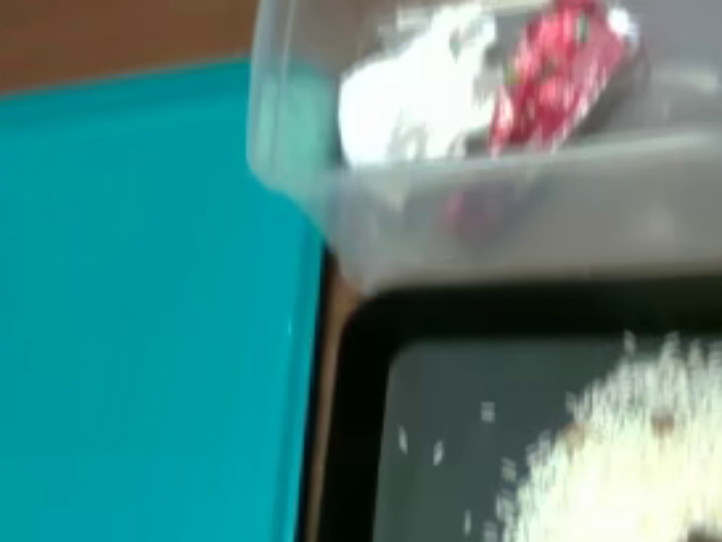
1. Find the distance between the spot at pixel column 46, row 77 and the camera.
58.0 cm
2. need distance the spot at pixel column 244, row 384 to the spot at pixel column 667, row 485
20.0 cm
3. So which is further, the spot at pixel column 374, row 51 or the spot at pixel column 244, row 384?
the spot at pixel column 374, row 51
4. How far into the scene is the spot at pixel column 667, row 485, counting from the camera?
33.2 cm
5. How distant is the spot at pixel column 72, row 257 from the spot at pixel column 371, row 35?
21.0 cm
